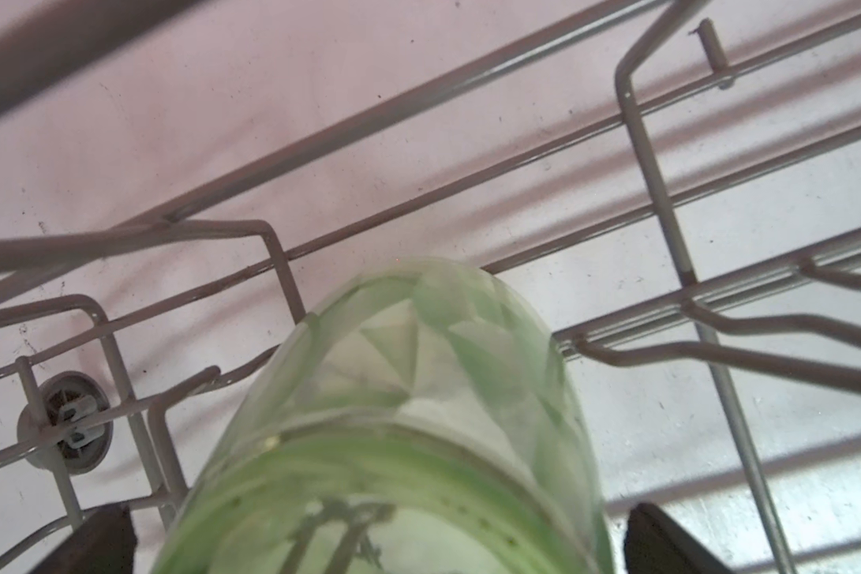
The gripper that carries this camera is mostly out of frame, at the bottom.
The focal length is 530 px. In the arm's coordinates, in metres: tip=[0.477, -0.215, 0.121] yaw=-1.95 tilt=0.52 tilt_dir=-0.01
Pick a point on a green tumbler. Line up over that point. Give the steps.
Green tumbler: at (381, 452)
Where the gripper would land: (373, 543)
Gap right in the picture ≈ 0.007 m
Gap up in the picture ≈ 0.026 m
Picture right, in the arm's axes = (cos(yaw), sin(yaw)) = (cos(-1.95), sin(-1.95)) = (-0.370, -0.929)
Picture up, in the arm's axes = (-sin(yaw), cos(yaw)) = (0.929, -0.370)
Move = gap right * picture right + gap up * picture up = 0.007 * (-0.370, -0.929) + 0.026 * (0.929, -0.370) = (0.022, -0.016) m
Goal = tip + move = (0.477, -0.215) + (0.022, -0.016) = (0.499, -0.231) m
Distance to move = sqrt(0.022^2 + (-0.016)^2) = 0.027 m
Lined up to begin with (within 0.02 m)? 0.027 >= 0.02, so no
